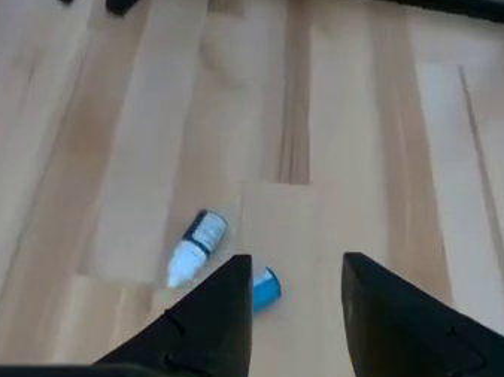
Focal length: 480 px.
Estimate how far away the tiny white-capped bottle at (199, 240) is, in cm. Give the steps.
True span ≈ 4.9 cm
Edge pixels: (168, 287), (218, 214)
Span in the image = √((218 − 168)² + (287 − 214)²) = 88 px
Depth = focal length × true span / span in the image = 480 × 4.9 / 88 = 26.7 cm
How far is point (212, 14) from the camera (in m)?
0.393
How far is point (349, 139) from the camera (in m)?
0.344
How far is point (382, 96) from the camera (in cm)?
37.2
